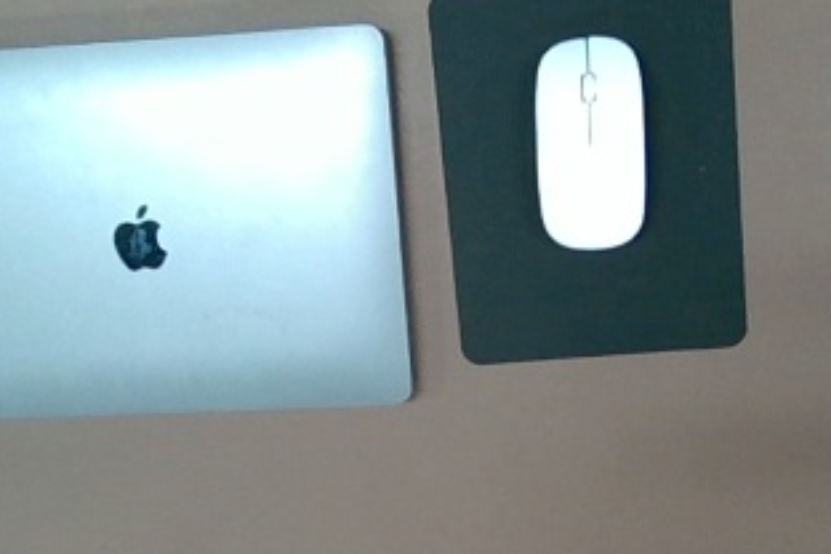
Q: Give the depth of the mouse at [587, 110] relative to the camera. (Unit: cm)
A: It's roughly 56.6 cm from the lens.
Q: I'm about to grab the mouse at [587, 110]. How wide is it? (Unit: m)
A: Somewhere near 0.060 m.
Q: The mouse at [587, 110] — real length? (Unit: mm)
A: 115 mm or so.
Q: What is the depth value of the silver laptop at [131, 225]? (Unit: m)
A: It's roughly 0.588 m from the lens.
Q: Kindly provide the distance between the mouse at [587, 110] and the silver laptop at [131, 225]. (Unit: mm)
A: Around 267 mm, point to point.
